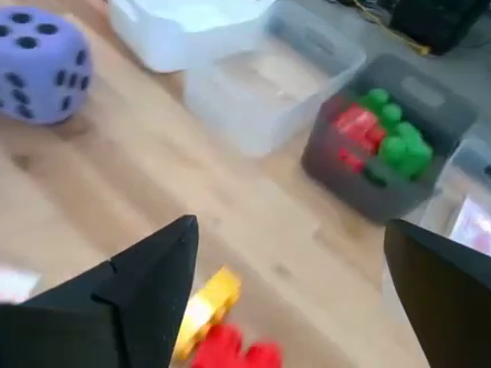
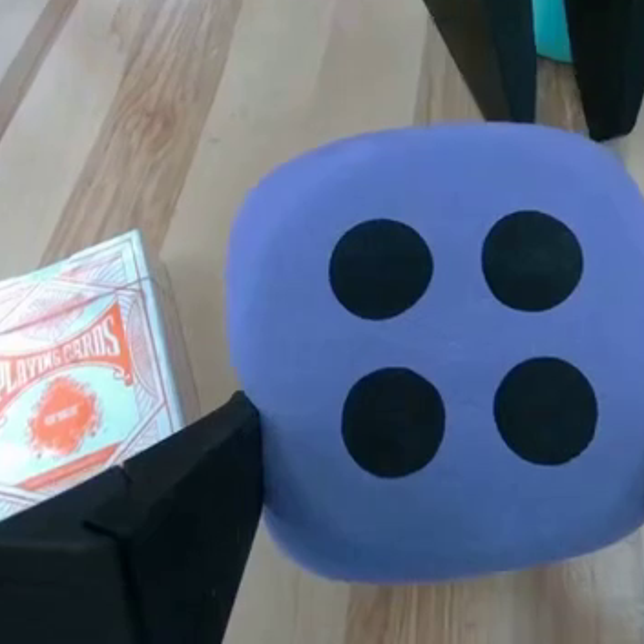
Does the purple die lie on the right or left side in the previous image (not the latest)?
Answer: Left.
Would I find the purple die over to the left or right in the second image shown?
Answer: Right.
